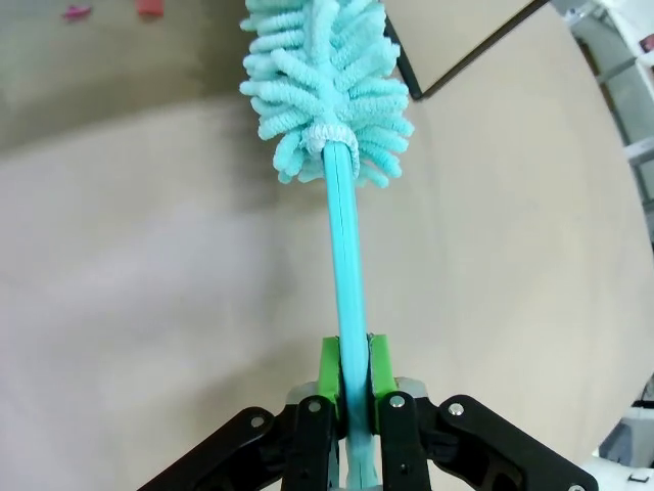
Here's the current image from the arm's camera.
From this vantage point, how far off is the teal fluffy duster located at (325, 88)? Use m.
0.13

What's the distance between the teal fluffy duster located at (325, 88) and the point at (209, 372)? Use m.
0.16

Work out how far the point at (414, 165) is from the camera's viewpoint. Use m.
0.26

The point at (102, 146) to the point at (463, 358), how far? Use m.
0.28

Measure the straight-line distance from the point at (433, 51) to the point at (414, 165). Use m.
0.13

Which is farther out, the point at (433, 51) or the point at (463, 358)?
point at (433, 51)

